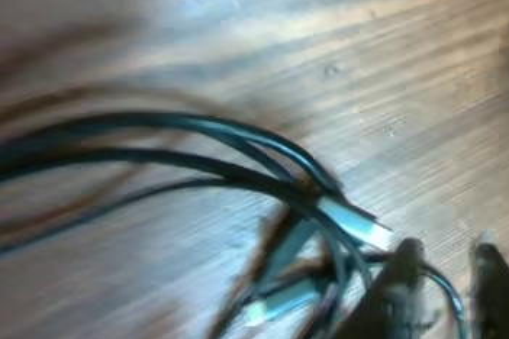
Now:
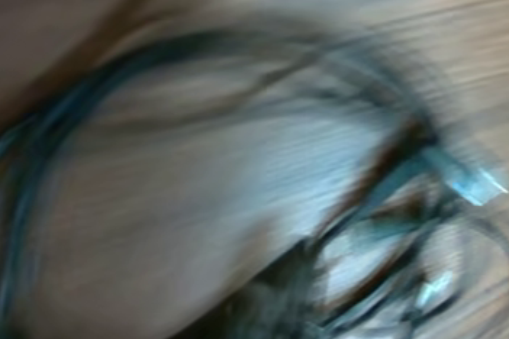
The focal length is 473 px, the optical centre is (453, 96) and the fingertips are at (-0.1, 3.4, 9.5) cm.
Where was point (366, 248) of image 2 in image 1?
[284, 310]
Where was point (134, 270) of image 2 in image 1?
out of view
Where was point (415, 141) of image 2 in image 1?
[311, 195]
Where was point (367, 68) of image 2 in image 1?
[247, 133]
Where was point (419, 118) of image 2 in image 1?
[312, 169]
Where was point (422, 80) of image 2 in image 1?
[316, 128]
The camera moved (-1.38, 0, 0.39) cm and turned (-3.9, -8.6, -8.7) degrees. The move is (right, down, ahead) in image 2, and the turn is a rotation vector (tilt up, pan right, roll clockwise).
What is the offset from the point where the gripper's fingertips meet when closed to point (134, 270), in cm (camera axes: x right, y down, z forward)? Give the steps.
In image 1: out of view, so can't triangulate
Depth ≈ 17.1 cm
Right of the camera ≈ -11.7 cm
Down from the camera ≈ 6.4 cm
From the fingertips = (right, down, depth) - fingertips = (-11.7, 6.4, 17.1) - (-0.1, 3.4, 9.5) = (-11.6, 3.0, 7.6) cm
Between the fingers? no
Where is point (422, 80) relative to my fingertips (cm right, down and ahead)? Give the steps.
In image 1: (316, 128)
Lens distortion: small
Without the rotation = (316, 128) rotated by (3.9, 8.6, 8.7) degrees = (389, 80)
Shift in x = 389 - 422 = -33 px
Pixels from centre = 389 - 453 = -64 px
Depth = (focal length × move right - pixels from centre × move ahead) / shift = (473 × (-1.38) - (-64) × 0.39) / (-33) = (-652.74 - (-24.96)) / (-33) = -627.78 / (-33) = 19.0 cm
Right of the camera = (x - centre x) × depth / focal length = (422 - 453) × 19.0 / 473 = -1.2 cm
Down from the camera = (y - centre y) × depth / focal length = (80 - 96) × 19.0 / 473 = -0.6 cm
From the fingertips = (right, down, depth) - fingertips = (-1.2, -0.6, 19.0) - (-0.1, 3.4, 9.5) = (-1.1, -4.0, 9.5) cm
Between the fingers? no
